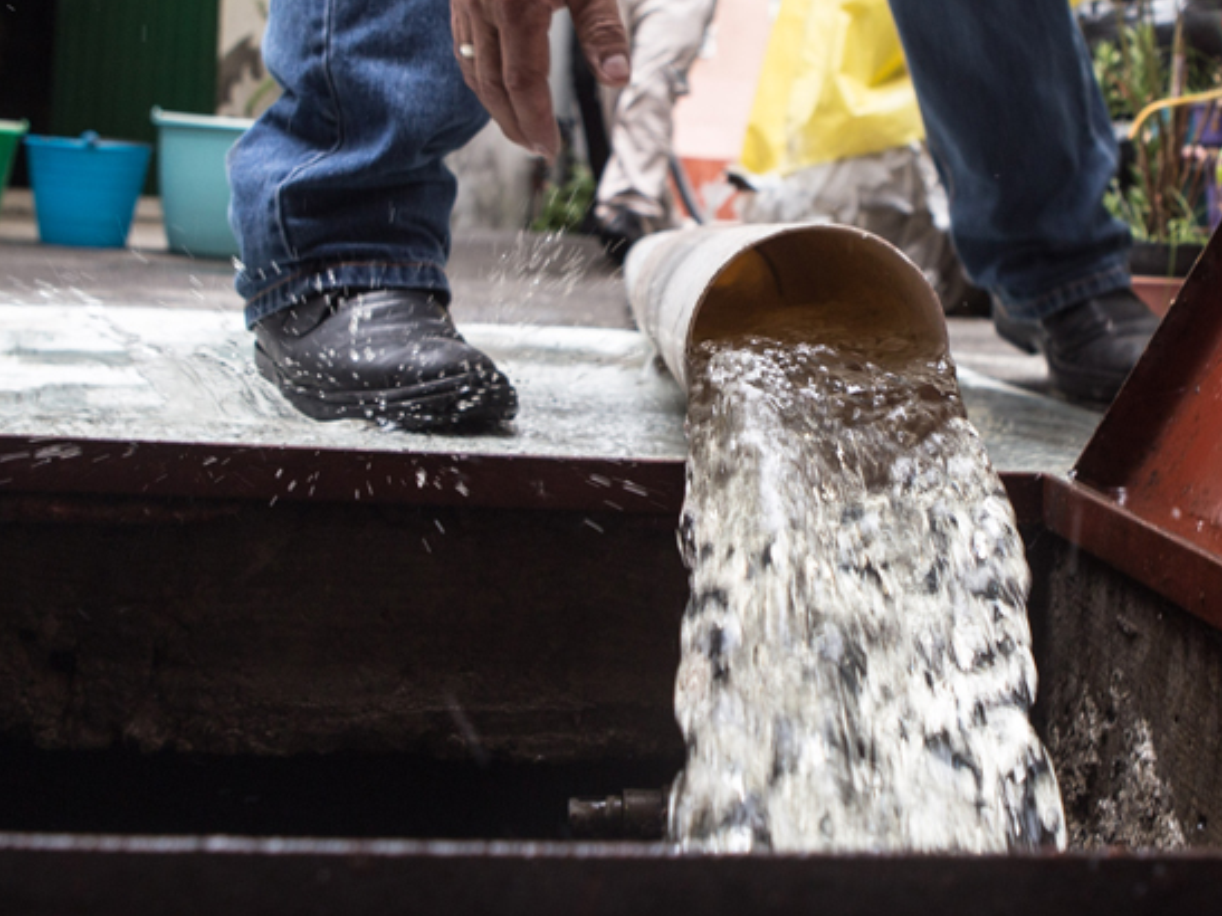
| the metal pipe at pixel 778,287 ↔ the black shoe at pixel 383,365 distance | 321 mm |
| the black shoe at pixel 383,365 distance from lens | 1119 mm |
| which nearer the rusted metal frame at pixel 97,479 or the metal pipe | The rusted metal frame |
